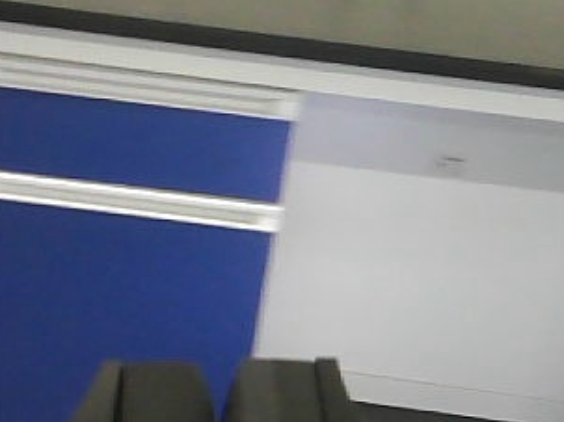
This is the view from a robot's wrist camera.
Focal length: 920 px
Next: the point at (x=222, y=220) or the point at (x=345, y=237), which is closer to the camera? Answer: The point at (x=222, y=220) is closer.
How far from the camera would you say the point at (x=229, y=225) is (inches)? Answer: 45 in or so.
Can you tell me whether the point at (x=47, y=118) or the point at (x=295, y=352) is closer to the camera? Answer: That would be the point at (x=47, y=118).
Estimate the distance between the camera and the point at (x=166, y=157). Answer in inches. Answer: 43 in or so.
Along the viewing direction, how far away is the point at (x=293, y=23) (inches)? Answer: 42 in or so.
